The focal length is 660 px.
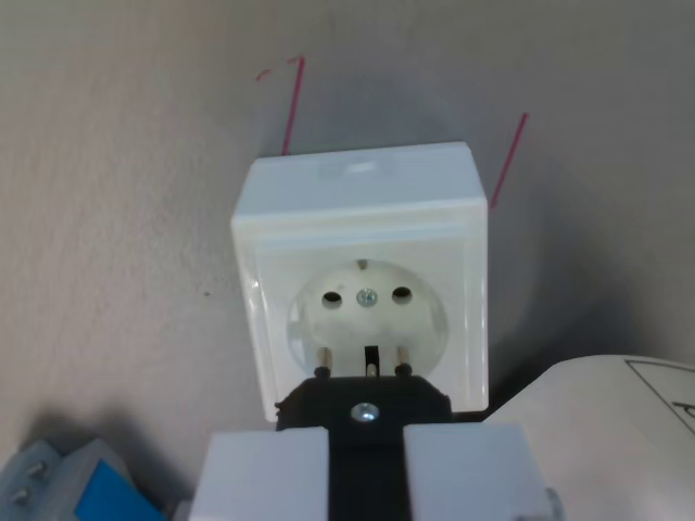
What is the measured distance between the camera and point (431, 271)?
6.15 inches

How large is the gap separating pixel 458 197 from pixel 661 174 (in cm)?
8.1

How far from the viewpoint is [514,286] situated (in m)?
0.21

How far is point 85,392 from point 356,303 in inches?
4.61

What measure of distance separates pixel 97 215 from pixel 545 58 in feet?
0.46

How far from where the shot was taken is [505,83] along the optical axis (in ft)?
0.61

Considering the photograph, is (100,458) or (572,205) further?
(100,458)

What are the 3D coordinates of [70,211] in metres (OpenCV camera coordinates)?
(-0.086, -0.020, 0.206)

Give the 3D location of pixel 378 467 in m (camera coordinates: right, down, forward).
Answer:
(0.005, 0.031, 0.107)

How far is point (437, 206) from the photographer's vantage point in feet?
0.50

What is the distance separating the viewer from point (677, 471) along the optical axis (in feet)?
0.73

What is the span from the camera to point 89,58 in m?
0.19

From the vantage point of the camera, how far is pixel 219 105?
191mm

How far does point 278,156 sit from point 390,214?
0.06m

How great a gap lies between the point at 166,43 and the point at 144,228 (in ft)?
0.19

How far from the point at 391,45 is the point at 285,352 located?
8.9 cm

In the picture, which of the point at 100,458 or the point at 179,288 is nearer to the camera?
the point at 179,288

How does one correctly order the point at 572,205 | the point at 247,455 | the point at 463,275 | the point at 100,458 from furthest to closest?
the point at 100,458, the point at 572,205, the point at 463,275, the point at 247,455

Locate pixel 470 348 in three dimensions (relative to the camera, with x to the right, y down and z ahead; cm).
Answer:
(3.1, 1.9, 16.6)

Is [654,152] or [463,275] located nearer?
[463,275]

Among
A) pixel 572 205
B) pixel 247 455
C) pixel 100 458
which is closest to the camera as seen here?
pixel 247 455

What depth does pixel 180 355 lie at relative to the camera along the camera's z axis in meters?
0.23

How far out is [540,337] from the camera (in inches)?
8.79
